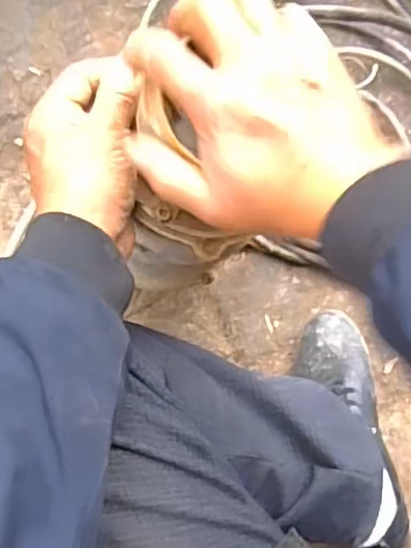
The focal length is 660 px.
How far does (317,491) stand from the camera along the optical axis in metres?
0.56

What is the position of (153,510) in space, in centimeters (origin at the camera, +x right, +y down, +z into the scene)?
(-3.3, 15.1, 40.7)

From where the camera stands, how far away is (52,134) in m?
0.41

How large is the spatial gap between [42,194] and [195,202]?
0.10 meters

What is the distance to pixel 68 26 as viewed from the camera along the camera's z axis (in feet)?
2.88

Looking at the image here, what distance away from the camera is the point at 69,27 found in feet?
2.89

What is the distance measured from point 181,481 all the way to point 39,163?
8.72 inches

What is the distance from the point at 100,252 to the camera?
38.8 centimetres

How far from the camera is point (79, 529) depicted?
0.31 metres

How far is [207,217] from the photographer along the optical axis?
37.0cm

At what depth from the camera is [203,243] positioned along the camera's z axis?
17.66 inches

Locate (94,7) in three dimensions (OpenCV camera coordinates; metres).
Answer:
(-0.142, -0.340, 0.882)

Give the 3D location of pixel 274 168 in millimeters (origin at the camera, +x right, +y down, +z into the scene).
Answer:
(37, -54, 349)

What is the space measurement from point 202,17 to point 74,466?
0.797 ft

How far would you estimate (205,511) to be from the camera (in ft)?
1.39

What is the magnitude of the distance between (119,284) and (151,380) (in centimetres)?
7.6
